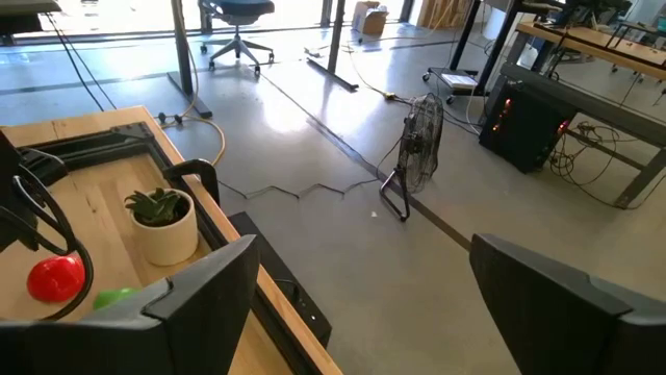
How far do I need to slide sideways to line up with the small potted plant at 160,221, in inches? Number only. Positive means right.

-9.3

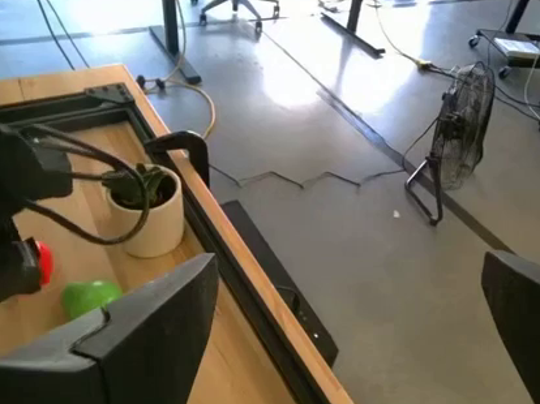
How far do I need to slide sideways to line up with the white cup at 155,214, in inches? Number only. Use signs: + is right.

-7.0

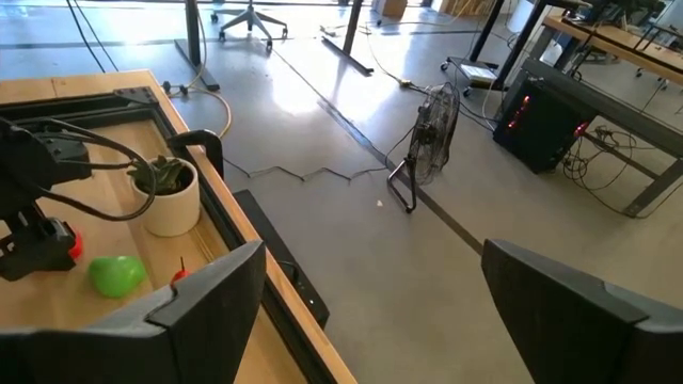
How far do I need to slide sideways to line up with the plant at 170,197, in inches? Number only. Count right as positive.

-8.7

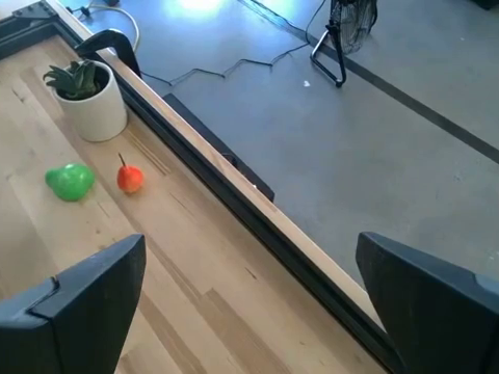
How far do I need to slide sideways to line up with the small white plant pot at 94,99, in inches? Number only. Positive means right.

-6.6

